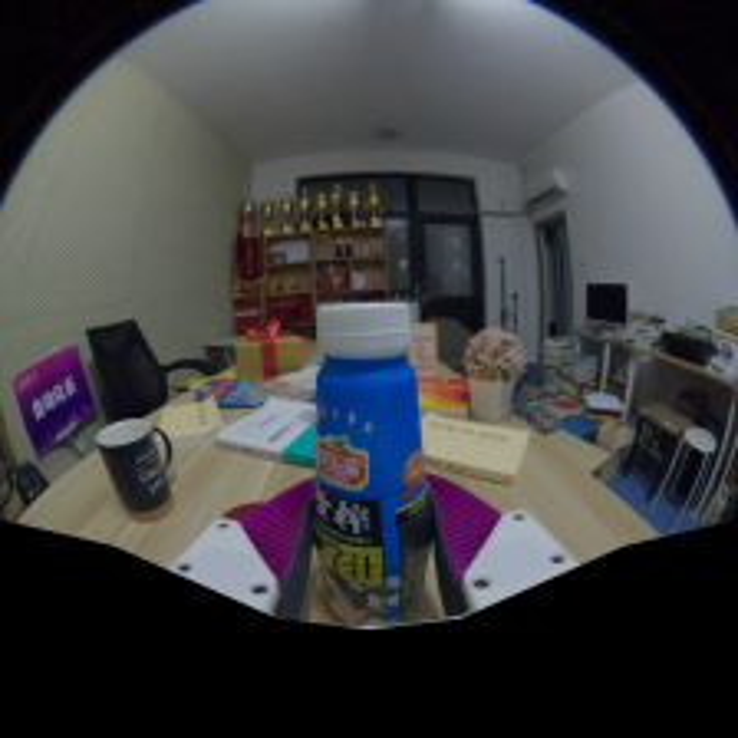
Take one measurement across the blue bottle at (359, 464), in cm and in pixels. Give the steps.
True size ≈ 3.9 cm
Edges: (317, 464), (423, 464)
Size in the image = 423 - 317 = 106 px
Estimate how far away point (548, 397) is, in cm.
203.2
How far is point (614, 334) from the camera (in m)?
1.729
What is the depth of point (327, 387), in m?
0.097
